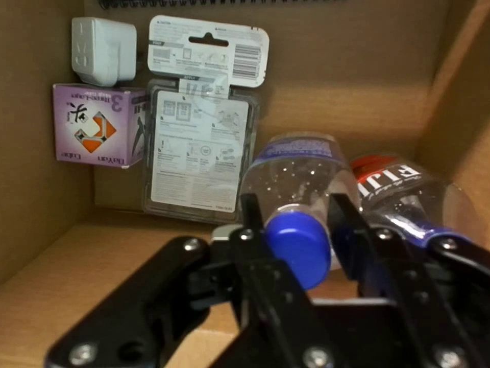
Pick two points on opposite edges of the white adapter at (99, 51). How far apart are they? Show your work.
Actual size ~ 5.5 cm
Endpoints: (71, 51), (136, 52)
Apparent size = sqrt((136 - 71)**2 + (52 - 51)**2) = 65 px
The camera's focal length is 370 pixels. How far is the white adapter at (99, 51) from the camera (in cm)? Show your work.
Depth = focal length * actual size / apparent size = 370 * 5.5 / 65 = 31.3 cm
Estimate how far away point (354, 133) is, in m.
0.339
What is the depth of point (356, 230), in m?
0.137
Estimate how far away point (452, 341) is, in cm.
7.3
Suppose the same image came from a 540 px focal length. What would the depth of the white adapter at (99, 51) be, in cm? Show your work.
Depth = focal length * actual size / apparent size = 540 * 5.5 / 65 = 45.7 cm
